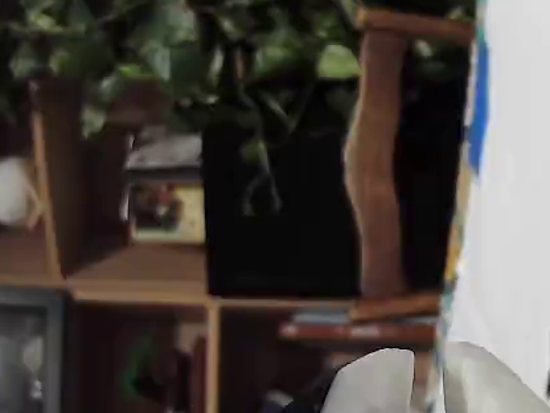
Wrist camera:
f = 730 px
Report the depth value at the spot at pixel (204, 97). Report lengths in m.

1.054 metres

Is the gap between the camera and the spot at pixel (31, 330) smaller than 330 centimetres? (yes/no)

yes

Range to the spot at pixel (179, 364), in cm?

143.8 centimetres

